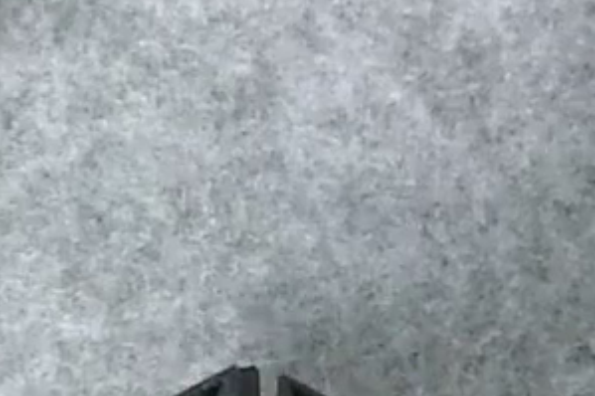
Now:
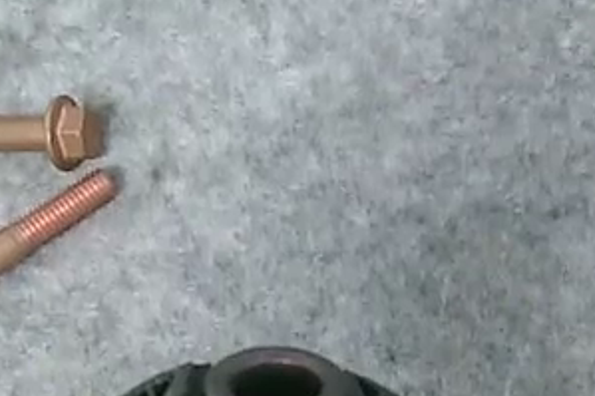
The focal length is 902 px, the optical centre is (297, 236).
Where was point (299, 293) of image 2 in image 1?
[581, 138]
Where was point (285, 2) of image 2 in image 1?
out of view
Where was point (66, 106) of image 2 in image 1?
out of view
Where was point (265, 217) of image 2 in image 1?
out of view
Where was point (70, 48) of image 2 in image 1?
out of view
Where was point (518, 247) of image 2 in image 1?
out of view
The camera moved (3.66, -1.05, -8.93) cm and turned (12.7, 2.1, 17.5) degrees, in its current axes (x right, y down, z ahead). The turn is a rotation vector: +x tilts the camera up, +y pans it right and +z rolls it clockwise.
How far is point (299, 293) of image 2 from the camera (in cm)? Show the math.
Match in image 1: (581, 138)
Lens distortion: small
Corrected for the turn = (581, 138) rotated by (-12.7, -2.1, -17.5) degrees = (531, 261)
Shift in x = 531 - 299 = 232 px
Pixels from centre = 531 - 297 = 234 px
Depth = (focal length * move right - pixels from centre * move ahead) / shift = (902 * 3.66 - 234 * (-8.93)) / 232 = (3301.32 - (-2089.62)) / 232 = 5390.94 / 232 = 23.2 cm
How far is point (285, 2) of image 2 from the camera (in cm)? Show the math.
Match in image 1: out of view, so can't triangulate
Depth by eye ≈ 26.0 cm
